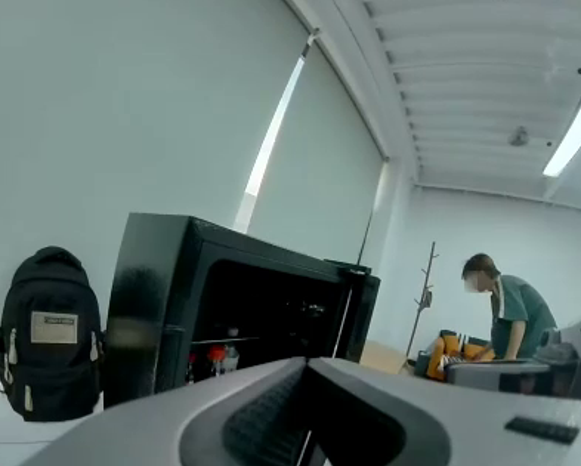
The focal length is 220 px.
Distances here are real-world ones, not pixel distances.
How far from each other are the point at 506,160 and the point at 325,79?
8.709 ft

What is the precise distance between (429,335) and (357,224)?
2.14 m

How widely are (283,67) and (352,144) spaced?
105.6 centimetres

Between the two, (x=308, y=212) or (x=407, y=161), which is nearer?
(x=308, y=212)

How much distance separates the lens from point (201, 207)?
0.99 metres

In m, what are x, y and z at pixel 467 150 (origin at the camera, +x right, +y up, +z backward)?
(2.335, 1.161, -2.400)

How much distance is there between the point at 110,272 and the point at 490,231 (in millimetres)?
4138

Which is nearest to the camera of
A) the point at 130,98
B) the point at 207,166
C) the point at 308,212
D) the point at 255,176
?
the point at 130,98

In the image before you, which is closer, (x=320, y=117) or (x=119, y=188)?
(x=119, y=188)

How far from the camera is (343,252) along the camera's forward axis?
2221 millimetres

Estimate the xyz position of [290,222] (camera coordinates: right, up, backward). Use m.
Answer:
(-0.001, 0.070, -1.490)

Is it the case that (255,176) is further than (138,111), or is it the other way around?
(255,176)

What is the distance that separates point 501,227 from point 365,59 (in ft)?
9.91

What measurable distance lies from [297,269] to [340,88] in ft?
6.48

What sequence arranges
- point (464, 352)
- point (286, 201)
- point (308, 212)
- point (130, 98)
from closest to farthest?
point (130, 98) < point (286, 201) < point (308, 212) < point (464, 352)

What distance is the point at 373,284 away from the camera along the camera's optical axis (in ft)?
1.46

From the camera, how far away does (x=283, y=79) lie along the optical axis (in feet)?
4.04

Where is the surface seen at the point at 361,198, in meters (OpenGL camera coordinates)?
(0.779, 0.384, -2.383)

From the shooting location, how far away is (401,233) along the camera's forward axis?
3.16 meters

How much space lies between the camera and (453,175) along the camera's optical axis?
3.06 meters

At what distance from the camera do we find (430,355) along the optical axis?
7.596 feet

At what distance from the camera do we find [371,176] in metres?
2.54

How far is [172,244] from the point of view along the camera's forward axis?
216 millimetres
